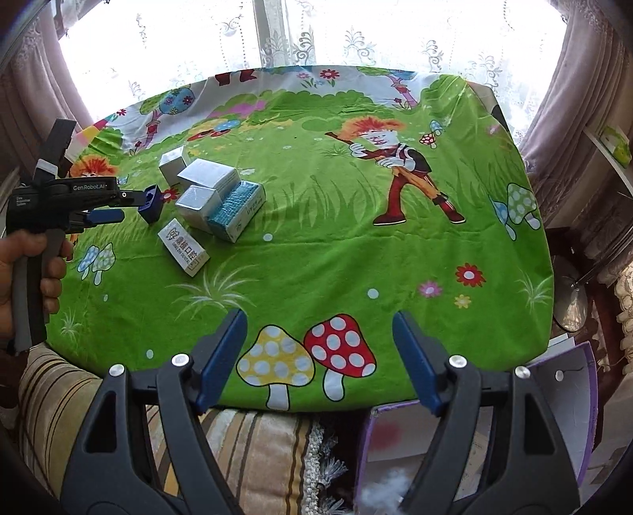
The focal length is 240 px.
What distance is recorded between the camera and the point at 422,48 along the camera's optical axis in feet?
1.43

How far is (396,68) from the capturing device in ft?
1.59

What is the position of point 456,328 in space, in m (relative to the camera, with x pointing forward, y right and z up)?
(0.186, 0.122, -0.074)

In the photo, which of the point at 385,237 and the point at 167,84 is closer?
the point at 385,237

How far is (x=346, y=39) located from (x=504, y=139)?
18.15 inches

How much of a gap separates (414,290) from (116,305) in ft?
1.08

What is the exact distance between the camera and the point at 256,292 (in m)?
0.22

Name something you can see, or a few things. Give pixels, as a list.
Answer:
- striped cushion (52, 400)
- purple storage box (570, 400)
- shelf (607, 156)

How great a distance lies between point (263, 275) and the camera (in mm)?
227

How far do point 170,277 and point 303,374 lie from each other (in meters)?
0.17

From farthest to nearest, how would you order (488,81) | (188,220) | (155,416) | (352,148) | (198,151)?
(488,81) > (198,151) > (352,148) > (188,220) > (155,416)

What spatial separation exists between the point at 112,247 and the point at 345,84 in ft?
1.77

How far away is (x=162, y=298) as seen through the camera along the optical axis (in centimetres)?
21.4

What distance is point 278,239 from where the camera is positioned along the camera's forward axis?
0.818ft

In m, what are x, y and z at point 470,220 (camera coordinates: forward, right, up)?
(0.255, 0.182, 0.032)

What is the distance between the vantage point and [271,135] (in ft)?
1.22

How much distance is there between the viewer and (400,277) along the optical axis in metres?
0.22

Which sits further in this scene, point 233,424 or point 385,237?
point 385,237
